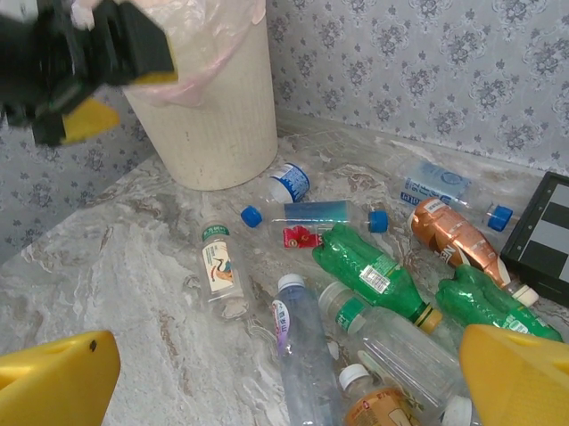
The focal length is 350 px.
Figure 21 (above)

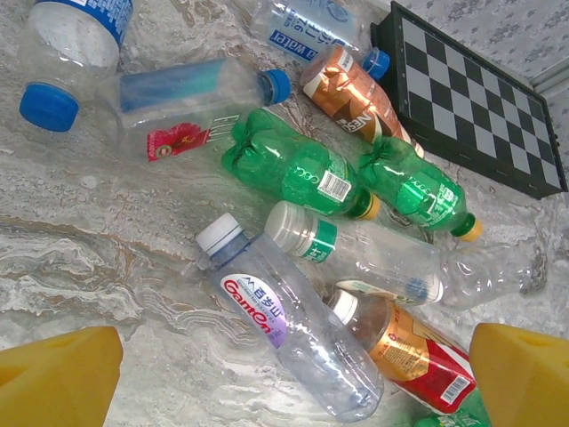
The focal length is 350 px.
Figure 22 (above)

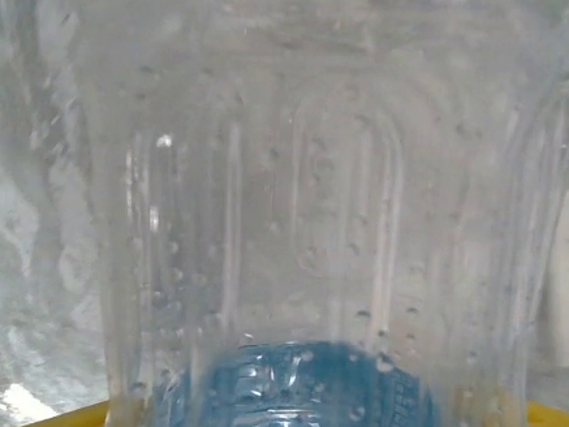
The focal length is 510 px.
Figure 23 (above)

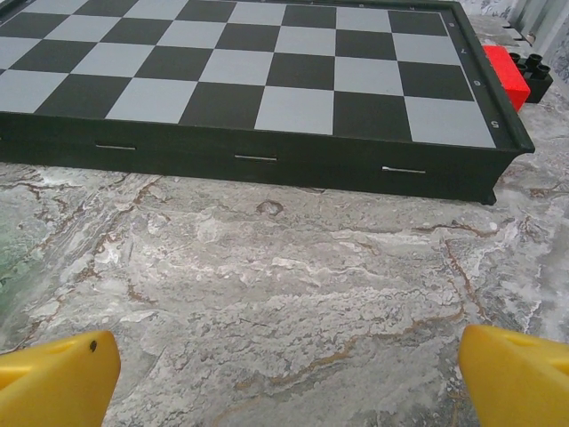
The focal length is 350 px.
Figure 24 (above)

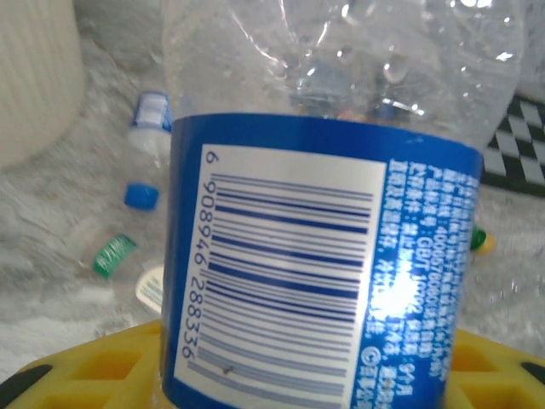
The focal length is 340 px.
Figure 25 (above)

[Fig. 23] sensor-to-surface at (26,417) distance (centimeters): 15.4
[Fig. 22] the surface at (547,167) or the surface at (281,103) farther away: surface at (547,167)
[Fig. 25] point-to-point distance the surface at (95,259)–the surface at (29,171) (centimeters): 13.1
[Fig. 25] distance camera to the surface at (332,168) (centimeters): 4.1
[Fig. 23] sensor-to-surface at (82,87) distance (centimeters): 15.1
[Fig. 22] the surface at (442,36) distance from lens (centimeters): 49.2
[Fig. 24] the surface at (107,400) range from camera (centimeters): 8.9
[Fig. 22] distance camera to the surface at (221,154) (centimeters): 31.4
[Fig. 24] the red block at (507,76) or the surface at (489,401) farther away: red block at (507,76)
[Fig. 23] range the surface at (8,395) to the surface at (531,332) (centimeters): 20.3
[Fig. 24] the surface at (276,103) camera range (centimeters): 19.0
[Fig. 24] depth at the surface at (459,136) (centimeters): 17.4
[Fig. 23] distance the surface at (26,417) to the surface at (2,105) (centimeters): 9.3
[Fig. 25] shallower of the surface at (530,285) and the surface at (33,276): surface at (33,276)
